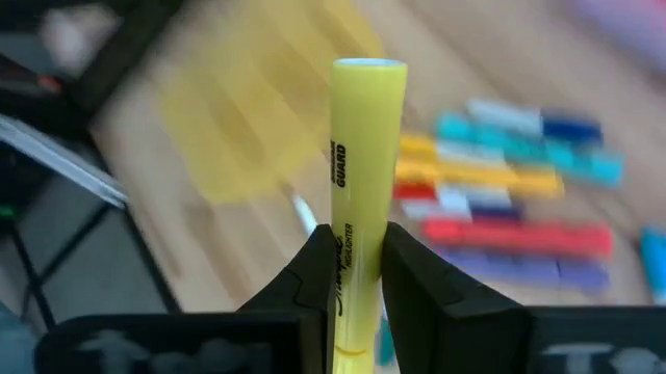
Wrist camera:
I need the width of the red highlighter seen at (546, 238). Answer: 2.1 cm or so.
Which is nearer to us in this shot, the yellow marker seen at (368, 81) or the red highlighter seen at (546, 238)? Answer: That's the yellow marker.
